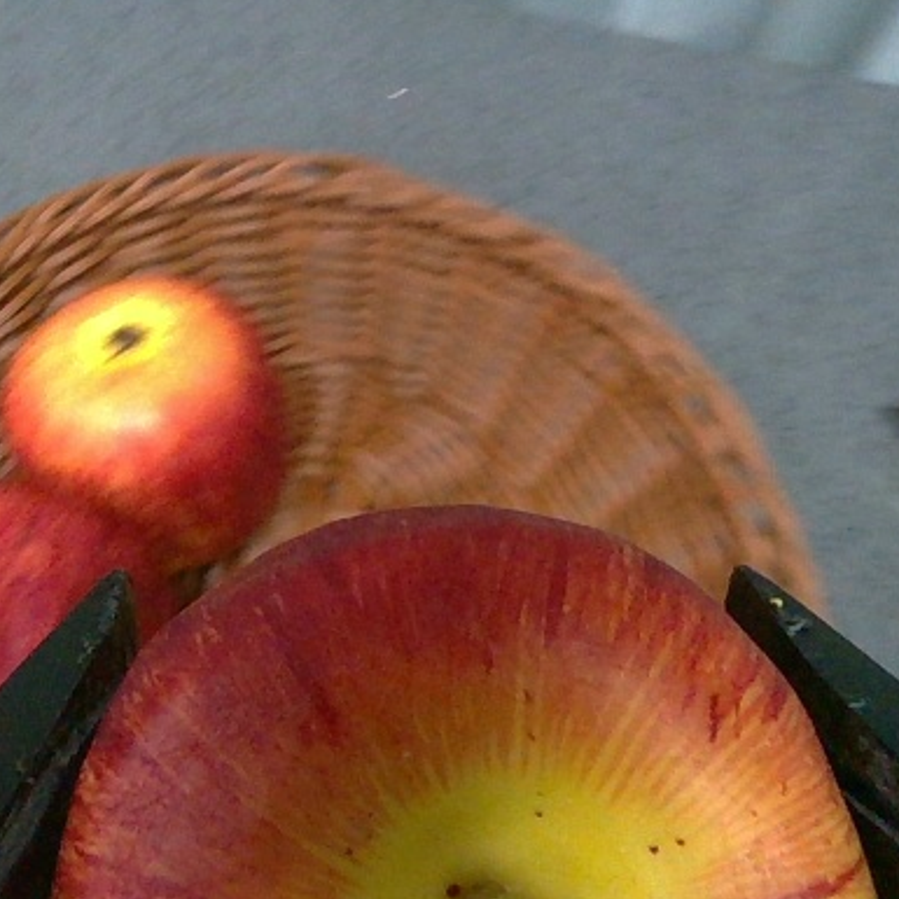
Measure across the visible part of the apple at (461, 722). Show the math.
Actual span ≈ 5.5 cm
Endpoints: (103, 722), (809, 722)
Span in pixels = 809 - 103 = 706 px
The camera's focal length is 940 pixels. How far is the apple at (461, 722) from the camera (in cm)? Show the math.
Depth = focal length * actual span / span in pixels = 940 * 5.5 / 706 = 7.3 cm
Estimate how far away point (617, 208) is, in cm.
35.9
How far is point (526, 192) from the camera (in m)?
0.357
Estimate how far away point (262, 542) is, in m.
0.253
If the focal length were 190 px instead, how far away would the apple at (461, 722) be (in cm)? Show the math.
Depth = focal length * actual span / span in pixels = 190 * 5.5 / 706 = 1.5 cm
